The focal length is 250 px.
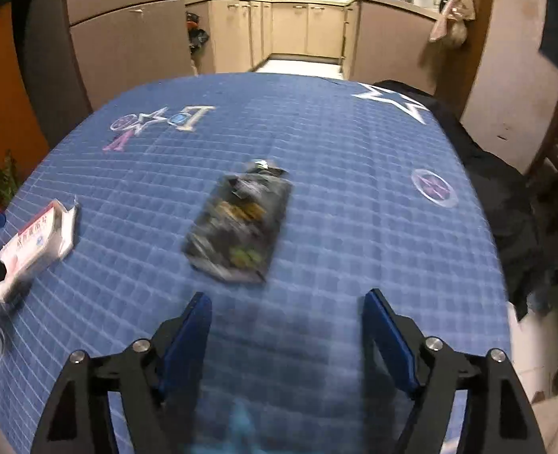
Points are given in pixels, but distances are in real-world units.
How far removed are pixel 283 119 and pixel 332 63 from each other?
273.8cm

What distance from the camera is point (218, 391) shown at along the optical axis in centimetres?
8.5

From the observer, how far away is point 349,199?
6.07 inches

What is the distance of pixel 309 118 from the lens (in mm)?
227

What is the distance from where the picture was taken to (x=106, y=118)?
272 millimetres

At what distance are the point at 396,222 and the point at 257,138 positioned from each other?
0.435 ft

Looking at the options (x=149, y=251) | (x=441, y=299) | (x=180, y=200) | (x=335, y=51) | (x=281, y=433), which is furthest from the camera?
(x=335, y=51)

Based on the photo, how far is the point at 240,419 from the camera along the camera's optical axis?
0.254 ft

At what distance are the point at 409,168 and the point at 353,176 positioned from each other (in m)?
0.056

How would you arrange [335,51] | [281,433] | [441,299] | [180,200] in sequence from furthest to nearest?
[335,51] → [180,200] → [441,299] → [281,433]

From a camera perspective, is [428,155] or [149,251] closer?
[149,251]

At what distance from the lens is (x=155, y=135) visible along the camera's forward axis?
0.708ft

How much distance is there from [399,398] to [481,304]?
0.258ft

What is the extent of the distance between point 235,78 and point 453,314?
0.387 meters

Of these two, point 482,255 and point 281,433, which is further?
point 482,255

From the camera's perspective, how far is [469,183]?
0.172 meters

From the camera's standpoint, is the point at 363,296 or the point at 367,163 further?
the point at 367,163

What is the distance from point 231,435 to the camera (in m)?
0.073

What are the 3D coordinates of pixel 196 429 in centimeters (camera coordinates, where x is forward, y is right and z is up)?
(7.3, -3.6, -8.5)

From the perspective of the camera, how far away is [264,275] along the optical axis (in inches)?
4.69

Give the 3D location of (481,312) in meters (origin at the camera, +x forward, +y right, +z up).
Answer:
(0.100, 0.118, -0.049)

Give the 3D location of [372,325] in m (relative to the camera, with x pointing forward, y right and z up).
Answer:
(0.095, 0.041, -0.043)

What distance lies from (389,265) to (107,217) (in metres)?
0.191
